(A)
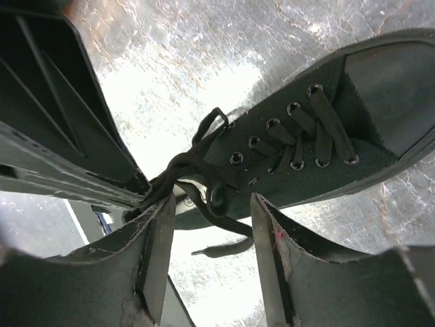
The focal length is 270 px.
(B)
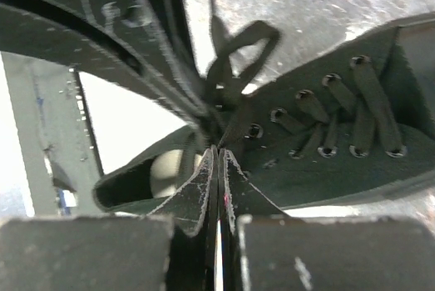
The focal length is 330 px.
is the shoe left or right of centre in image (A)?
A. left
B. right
B.

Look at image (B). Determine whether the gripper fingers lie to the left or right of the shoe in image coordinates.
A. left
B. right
A.

